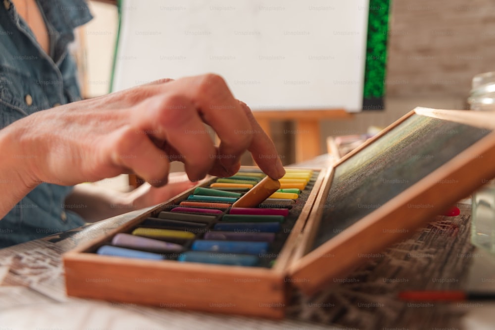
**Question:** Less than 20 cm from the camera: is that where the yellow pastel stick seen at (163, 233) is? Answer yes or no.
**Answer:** no

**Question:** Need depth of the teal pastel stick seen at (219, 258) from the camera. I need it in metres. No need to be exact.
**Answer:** The teal pastel stick seen at (219, 258) sits about 0.37 m away.

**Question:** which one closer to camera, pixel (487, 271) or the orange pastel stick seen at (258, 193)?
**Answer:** Pixel (487, 271) is closer.

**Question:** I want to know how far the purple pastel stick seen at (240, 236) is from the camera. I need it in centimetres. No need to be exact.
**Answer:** About 41 cm.

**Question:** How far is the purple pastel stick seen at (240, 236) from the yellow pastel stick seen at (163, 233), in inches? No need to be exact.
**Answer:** It's about 3 in.

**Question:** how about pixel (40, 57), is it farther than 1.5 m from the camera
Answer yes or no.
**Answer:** no

